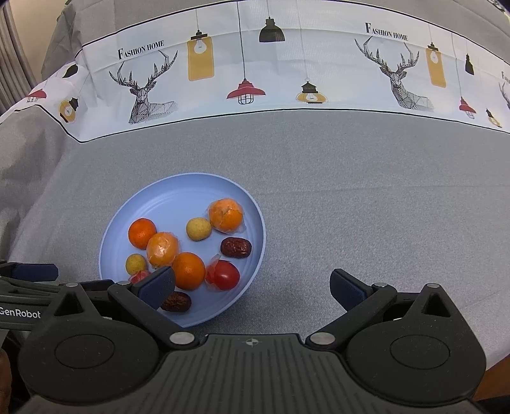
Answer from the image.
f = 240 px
1. Set the gripper width for the mandarin at (x=225, y=211): how wide is it?
a. 0.092 m
b. 0.037 m
c. 0.145 m
d. 0.059 m
b.
2. So which is further, the small round yellow fruit at (x=199, y=229) or the light blue plate?
a. the light blue plate
b. the small round yellow fruit
a.
3. Let me check the distance from the small round yellow fruit at (x=199, y=229) to the light blue plate at (x=172, y=200).
a. 0.077 m
b. 0.156 m
c. 0.019 m
d. 0.038 m
a.
